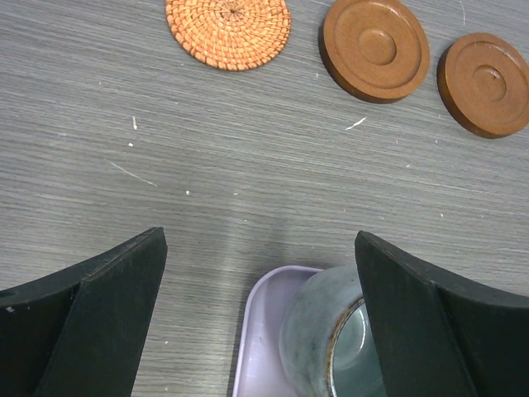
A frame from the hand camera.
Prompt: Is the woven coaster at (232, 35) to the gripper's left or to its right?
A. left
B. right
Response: A

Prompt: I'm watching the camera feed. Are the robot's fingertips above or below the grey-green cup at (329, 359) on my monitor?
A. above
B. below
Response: A

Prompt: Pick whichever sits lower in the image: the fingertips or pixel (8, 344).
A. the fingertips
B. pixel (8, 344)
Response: B

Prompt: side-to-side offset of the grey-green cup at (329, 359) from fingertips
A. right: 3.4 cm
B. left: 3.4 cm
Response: A

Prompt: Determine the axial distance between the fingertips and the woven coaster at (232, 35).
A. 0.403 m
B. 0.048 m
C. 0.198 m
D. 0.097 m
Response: C

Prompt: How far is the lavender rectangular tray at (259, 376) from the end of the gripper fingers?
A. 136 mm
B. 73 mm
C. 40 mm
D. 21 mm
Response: A

